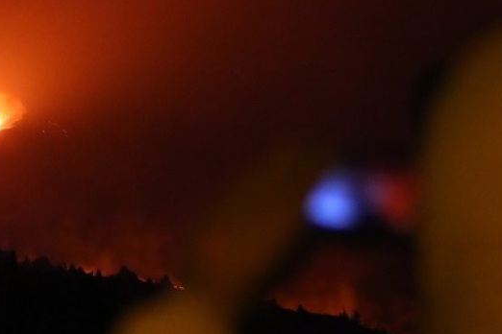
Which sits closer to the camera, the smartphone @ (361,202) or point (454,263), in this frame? point (454,263)
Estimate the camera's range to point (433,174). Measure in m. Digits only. 0.837
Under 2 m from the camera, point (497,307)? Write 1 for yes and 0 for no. 1
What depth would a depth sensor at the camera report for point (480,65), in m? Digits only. 0.832
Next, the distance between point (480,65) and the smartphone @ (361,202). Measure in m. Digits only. 0.287
